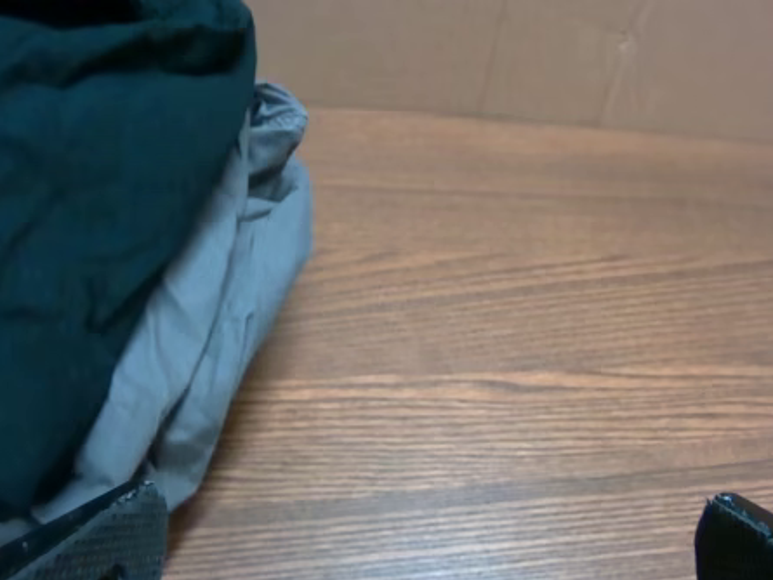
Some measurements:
What's the distance from the claw tips to the grey garment near <216, 301>? Measure in centimetres. -> 14.5 centimetres
how far left right up down to get on the black cloth near <65, 103>
Measure in centimetres. -> left: 11.1 centimetres, up: 5.5 centimetres
How far ahead along the tool axis is the black cloth near <65, 103> from the TCP? Measure in centimetres. -> 10.8 centimetres
